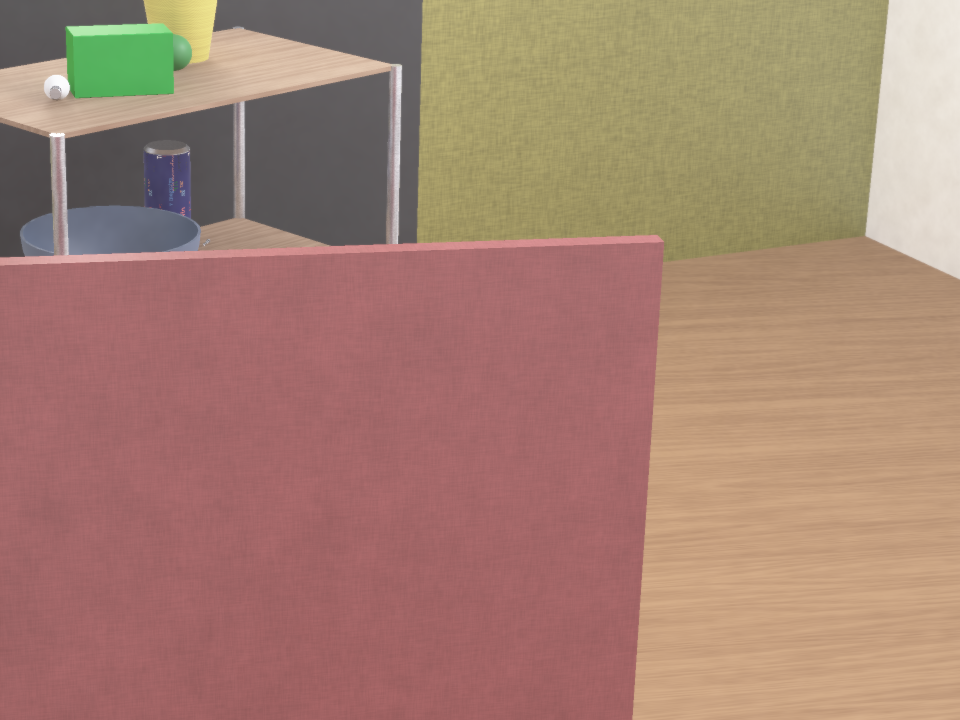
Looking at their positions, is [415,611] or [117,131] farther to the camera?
[117,131]

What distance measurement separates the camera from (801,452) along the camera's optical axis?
432.1cm

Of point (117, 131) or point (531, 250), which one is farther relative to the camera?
point (117, 131)

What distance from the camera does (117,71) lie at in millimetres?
2224

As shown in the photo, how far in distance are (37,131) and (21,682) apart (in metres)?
0.585

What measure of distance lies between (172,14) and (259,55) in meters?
0.124

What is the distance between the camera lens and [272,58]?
2.428 m

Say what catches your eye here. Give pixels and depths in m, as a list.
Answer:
- box [119,60]: 2.221 m

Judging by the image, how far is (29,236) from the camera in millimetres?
2327

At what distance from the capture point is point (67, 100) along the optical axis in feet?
7.255

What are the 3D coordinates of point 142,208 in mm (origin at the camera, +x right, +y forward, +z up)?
(-379, 2399, 170)

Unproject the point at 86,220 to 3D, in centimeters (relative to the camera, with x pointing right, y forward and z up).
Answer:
(-44.1, 239.4, 15.6)

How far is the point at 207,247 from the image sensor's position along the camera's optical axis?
8.333ft

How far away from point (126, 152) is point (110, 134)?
31 millimetres

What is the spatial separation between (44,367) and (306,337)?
21.1 cm

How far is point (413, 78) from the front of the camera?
276.3cm

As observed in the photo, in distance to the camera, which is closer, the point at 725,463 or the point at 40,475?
the point at 40,475

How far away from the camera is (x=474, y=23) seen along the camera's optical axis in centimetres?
500.2
